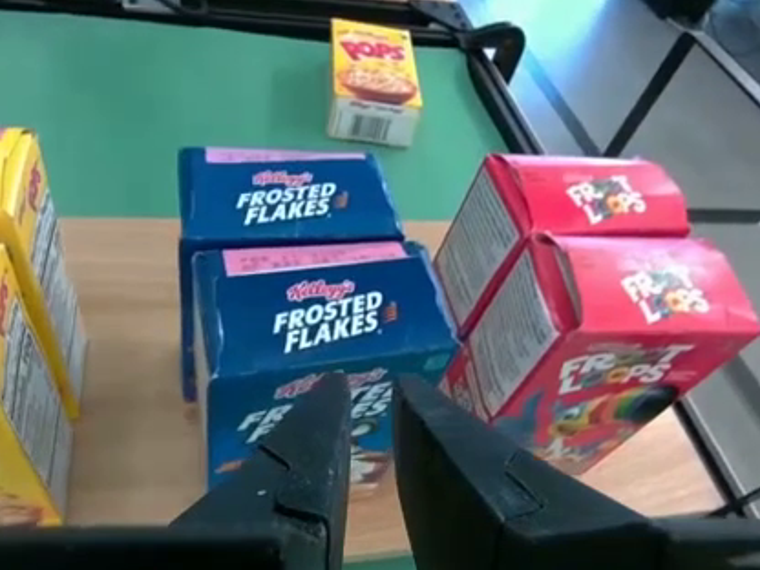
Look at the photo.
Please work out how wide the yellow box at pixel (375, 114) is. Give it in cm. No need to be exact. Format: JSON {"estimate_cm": 7}
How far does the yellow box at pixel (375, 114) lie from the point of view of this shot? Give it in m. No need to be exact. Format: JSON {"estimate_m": 0.47}
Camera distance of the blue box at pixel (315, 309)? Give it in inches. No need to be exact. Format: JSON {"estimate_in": 6}
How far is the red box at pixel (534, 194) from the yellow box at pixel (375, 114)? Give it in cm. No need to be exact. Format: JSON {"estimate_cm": 28}
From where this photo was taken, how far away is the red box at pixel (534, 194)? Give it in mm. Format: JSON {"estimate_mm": 209}
